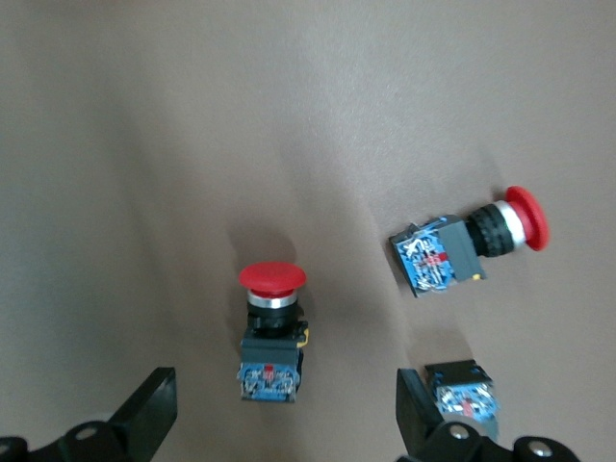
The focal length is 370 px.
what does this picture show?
A wrist camera view of a few push-button switches with blue-patterned bases lying on a plain grey-beige surface, with black gripper fingers at the bottom edge.
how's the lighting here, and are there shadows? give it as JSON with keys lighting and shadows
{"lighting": "dim and uneven", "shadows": true}
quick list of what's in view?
push-button switches, black gripper fingers, plain grey-beige surface
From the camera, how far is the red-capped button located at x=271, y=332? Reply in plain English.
The red-capped button located at x=271, y=332 has a depth from the camera of 21.4 cm.
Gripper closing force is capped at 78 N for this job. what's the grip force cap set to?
78 N
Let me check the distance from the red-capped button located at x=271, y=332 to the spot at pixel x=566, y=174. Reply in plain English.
As the crow flies, the red-capped button located at x=271, y=332 to the spot at pixel x=566, y=174 is 19.6 cm.
